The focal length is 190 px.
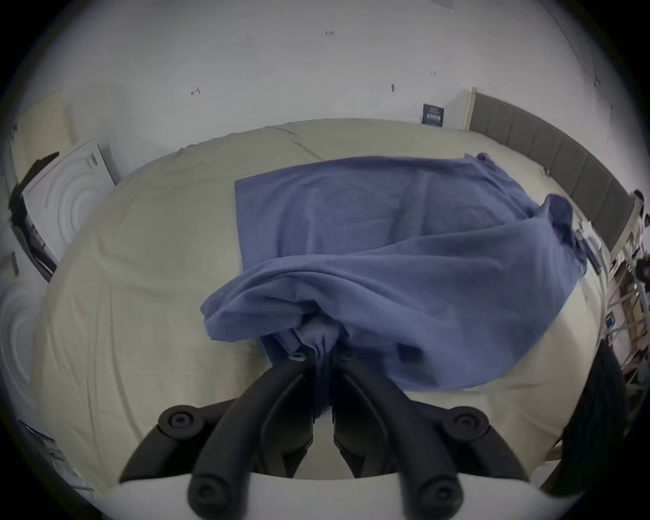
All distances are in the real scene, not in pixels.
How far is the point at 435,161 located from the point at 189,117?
1.050 m

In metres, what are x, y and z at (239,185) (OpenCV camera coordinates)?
(-0.129, -0.113, 0.256)

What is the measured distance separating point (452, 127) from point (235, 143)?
131.5 centimetres

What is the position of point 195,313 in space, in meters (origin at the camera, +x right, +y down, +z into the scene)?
(-0.108, 0.044, 0.133)

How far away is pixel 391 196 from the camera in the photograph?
0.710ft

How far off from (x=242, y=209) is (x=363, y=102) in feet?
3.192

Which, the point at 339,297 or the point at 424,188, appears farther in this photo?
the point at 424,188

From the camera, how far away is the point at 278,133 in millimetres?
513

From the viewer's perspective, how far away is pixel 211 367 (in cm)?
10.7

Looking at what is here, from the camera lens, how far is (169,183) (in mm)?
321

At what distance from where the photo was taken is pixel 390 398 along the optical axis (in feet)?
0.186

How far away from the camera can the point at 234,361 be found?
11.2 cm

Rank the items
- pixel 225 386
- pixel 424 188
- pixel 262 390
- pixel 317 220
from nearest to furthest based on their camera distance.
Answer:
pixel 262 390
pixel 225 386
pixel 317 220
pixel 424 188

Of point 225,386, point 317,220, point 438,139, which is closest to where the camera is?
point 225,386

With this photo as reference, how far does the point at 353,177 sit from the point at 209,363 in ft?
0.855

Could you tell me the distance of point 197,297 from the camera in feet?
0.468

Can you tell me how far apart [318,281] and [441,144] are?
61.8cm

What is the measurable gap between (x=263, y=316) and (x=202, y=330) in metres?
0.060

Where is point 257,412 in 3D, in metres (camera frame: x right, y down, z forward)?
(-0.023, 0.052, 0.049)

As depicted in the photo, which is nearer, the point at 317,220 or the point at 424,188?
the point at 317,220

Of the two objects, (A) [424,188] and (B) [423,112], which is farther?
(B) [423,112]

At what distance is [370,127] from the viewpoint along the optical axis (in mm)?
553

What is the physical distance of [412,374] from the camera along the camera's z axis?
0.111 meters
